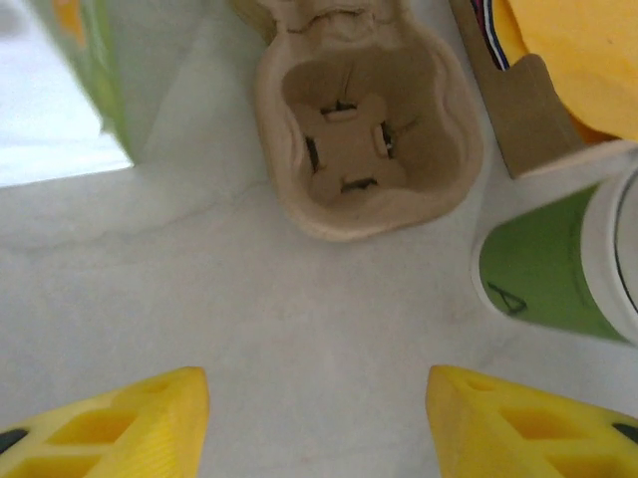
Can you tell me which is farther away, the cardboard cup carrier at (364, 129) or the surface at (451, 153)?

The cardboard cup carrier at (364, 129).

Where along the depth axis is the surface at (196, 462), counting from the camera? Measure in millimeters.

88 mm.

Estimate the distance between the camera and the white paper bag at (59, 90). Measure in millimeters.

129 mm.

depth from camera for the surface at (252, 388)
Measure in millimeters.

216 mm.

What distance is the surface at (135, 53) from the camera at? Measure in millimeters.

225 mm.

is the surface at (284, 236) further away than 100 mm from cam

Yes.

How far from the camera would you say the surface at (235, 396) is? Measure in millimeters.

213 mm.

